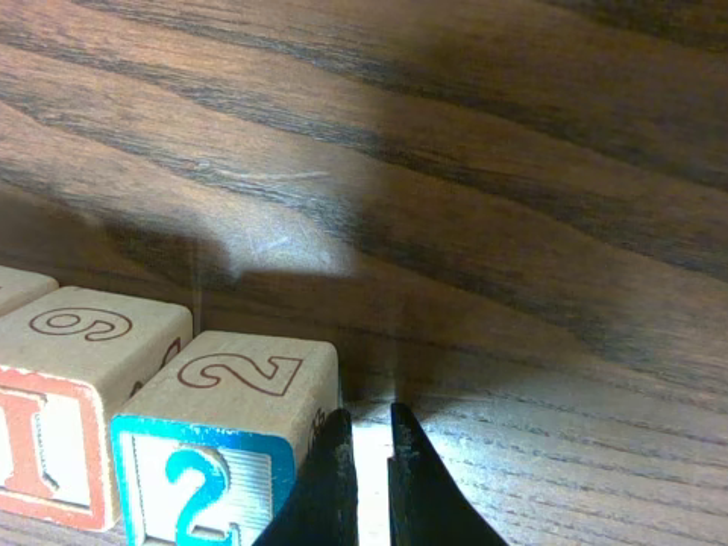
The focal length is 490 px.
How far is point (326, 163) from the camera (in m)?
0.087
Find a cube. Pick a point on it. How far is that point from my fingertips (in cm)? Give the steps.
Where the fingertips would meet: at (356, 451), depth ≈ 9.5 cm
Cube: at (40, 373), depth ≈ 7.3 cm
Ahead = object depth - fingertip depth = 7.3 - 9.5 = -2.2 cm
Right of the fingertips ≈ -4.8 cm
Down from the fingertips ≈ -1.9 cm
Total distance = √(ahead² + right² + down²) = √((-2.2)² + (-4.8)² + (-1.9)²) = 5.6 cm
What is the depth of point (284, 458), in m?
0.072
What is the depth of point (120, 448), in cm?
7.6
